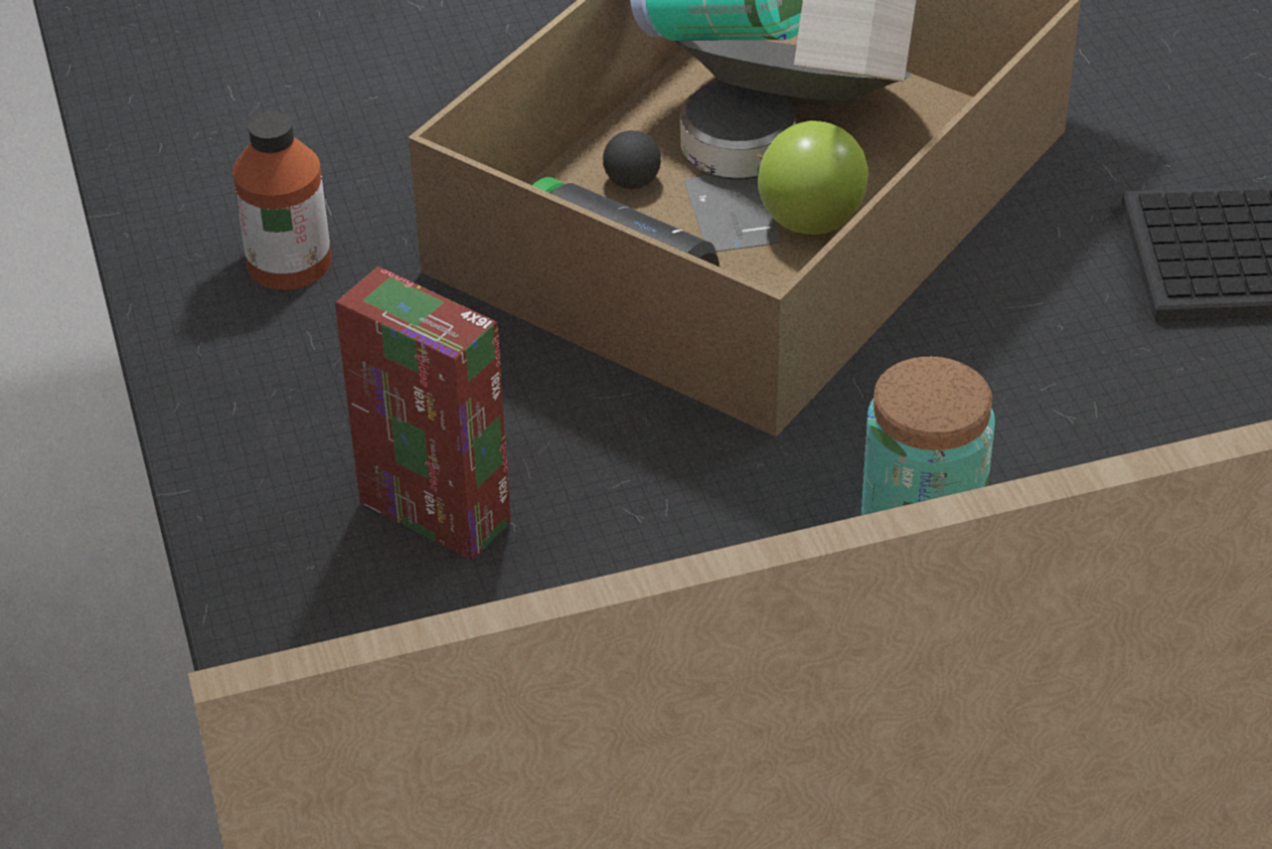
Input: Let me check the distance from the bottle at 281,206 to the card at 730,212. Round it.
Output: 1 ft.
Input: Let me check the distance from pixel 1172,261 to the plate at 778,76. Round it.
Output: 1 ft.
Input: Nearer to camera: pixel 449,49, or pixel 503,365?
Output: Pixel 503,365.
